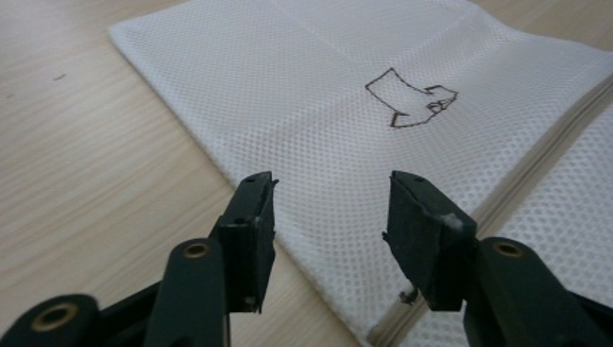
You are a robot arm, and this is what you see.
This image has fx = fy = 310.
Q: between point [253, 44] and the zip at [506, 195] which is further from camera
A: Point [253, 44]
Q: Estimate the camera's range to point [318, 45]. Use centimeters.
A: 26.8 cm
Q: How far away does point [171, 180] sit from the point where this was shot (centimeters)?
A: 18.6 cm
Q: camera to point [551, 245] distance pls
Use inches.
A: 6.6 in
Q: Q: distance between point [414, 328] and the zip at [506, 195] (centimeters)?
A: 10.2 cm
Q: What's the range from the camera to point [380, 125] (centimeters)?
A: 21.8 cm
